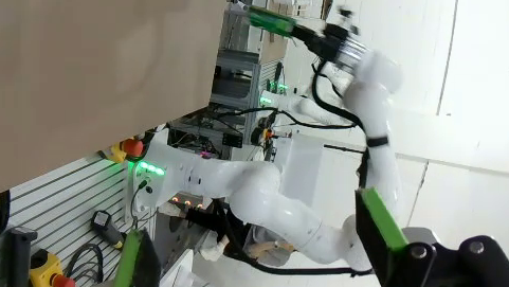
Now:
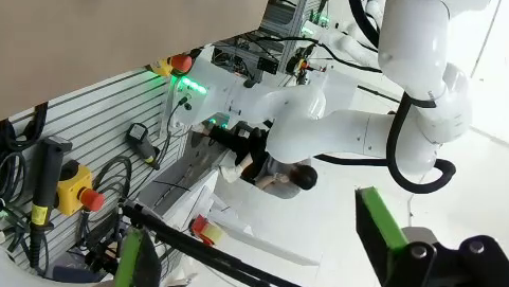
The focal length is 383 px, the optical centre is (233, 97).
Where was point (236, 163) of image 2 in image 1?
[217, 241]
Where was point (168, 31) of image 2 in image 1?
[112, 119]
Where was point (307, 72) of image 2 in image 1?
[273, 140]
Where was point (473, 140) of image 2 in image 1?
[449, 173]
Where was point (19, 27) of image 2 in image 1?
out of view
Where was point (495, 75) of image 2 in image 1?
[460, 107]
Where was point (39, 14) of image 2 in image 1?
out of view
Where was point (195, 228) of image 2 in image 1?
out of view
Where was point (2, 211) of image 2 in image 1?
out of view
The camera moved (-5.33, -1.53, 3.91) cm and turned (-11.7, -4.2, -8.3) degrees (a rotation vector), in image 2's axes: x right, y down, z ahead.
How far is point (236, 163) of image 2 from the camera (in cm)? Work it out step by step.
Same point in image 1: (217, 241)
Lens distortion: too large to triangulate
Depth by eye ≈ 351.2 cm
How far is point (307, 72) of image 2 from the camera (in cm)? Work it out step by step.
Same point in image 1: (273, 140)
Lens distortion: small
With the camera's turn undone = (273, 140) rotated by (11.7, 4.2, 8.3) degrees = (300, 69)
Disparity in x = 300 - 307 = -7 px, too small to triangulate
Depth by eye ≈ 315.7 cm
